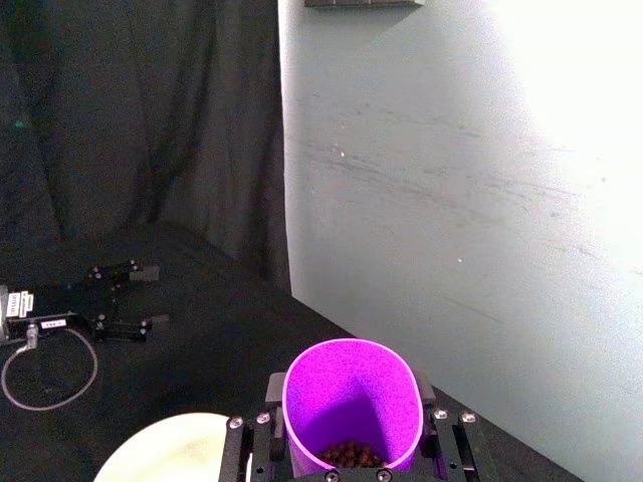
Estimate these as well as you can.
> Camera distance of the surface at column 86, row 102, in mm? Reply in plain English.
The surface at column 86, row 102 appears at a camera distance of 739 millimetres.
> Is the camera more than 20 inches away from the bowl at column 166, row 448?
Nope.
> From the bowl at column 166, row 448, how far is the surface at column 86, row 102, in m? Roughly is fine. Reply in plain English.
distance from the bowl at column 166, row 448 to the surface at column 86, row 102 is roughly 0.67 metres
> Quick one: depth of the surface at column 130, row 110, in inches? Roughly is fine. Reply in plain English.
From the viewpoint of this photo, the surface at column 130, row 110 is 31 inches away.
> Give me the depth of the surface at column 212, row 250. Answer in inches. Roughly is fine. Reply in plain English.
Measured from the camera, the surface at column 212, row 250 is 32 inches away.
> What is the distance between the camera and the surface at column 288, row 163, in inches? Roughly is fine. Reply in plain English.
The surface at column 288, row 163 sits 40 inches from the camera.
